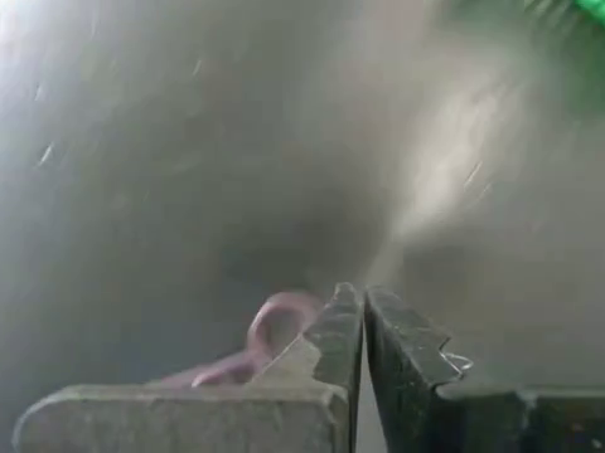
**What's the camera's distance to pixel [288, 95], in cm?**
about 17.0 centimetres

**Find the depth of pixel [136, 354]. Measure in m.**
about 0.191 metres

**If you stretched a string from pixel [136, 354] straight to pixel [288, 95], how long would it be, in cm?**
about 13.5 centimetres

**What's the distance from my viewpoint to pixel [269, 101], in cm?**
about 17.1 centimetres

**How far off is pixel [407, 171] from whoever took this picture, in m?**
about 0.169 metres

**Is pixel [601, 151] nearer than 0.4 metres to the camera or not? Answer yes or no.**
yes

